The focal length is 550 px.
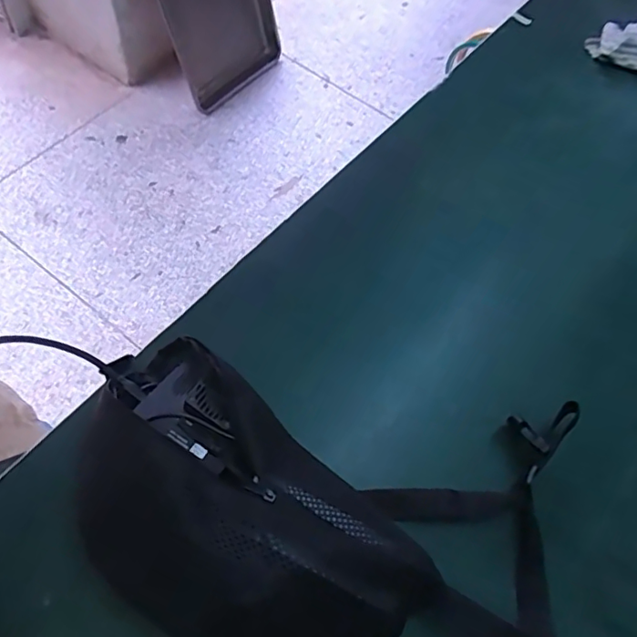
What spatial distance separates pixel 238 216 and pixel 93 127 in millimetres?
524

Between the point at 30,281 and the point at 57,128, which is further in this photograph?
the point at 57,128

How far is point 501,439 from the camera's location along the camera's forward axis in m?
0.467

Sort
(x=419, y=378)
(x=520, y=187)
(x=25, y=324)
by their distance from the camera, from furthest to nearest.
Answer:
(x=25, y=324) > (x=520, y=187) > (x=419, y=378)

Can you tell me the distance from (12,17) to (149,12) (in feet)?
1.934

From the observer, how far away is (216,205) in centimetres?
149.6

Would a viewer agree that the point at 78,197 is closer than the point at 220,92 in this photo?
Yes

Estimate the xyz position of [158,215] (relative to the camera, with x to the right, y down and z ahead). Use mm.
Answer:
(-429, -274, 1458)

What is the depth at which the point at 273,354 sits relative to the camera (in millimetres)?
488

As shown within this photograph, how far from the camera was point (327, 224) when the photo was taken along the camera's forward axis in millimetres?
559

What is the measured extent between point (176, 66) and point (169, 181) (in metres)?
0.347

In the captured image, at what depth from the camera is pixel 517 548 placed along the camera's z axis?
1.417ft

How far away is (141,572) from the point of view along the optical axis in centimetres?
35.8

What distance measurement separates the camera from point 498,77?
0.706 meters

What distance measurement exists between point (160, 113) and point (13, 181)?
465 mm

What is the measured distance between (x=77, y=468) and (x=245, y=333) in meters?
0.181

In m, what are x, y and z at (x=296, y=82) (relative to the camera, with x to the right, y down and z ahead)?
(-0.072, -0.732, 1.747)

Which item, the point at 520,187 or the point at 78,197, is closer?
the point at 520,187

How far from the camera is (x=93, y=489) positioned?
1.185 feet

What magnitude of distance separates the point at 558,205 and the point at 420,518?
0.378m

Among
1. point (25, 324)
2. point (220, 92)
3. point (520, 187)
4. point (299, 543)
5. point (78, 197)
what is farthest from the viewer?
point (220, 92)

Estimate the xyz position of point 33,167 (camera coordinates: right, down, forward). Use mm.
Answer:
(-780, -413, 1477)

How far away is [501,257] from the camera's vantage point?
56.7 cm
